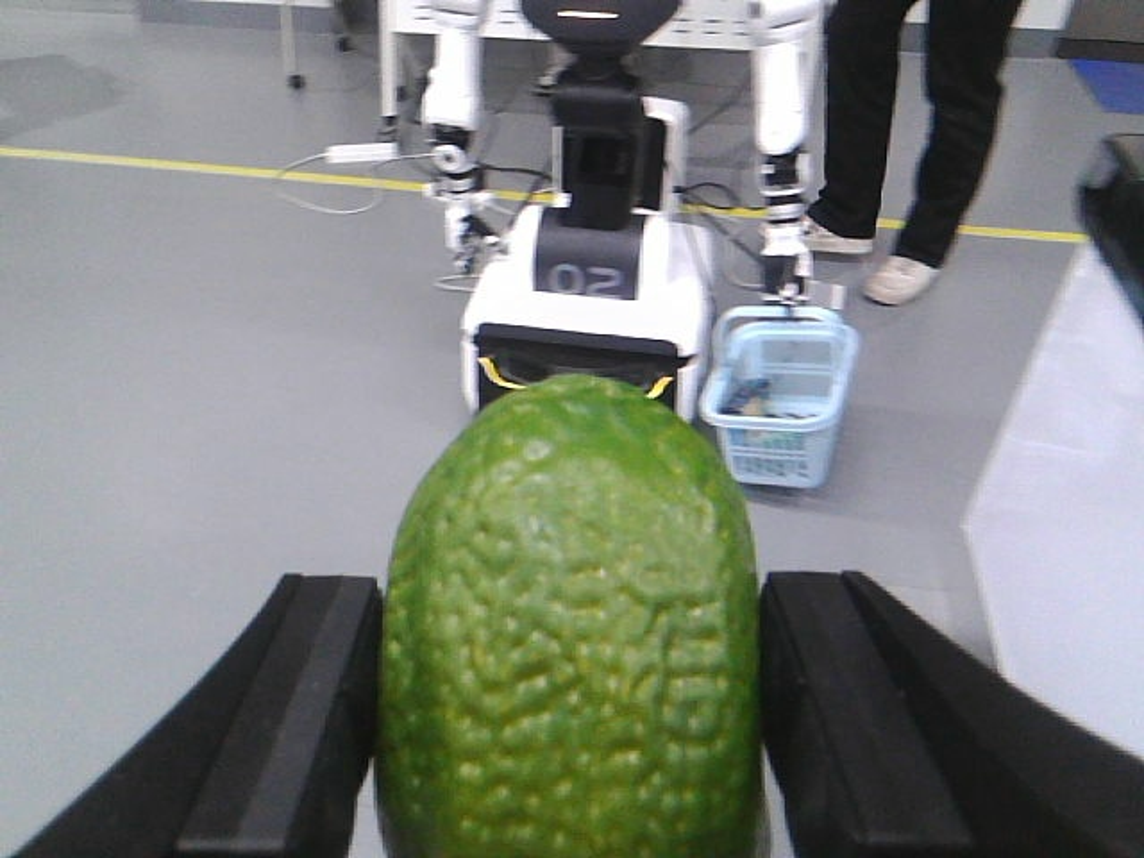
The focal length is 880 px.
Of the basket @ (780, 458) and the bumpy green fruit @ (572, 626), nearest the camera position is the bumpy green fruit.
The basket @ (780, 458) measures 0.258 m across.
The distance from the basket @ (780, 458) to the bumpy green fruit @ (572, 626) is 1.549 m.
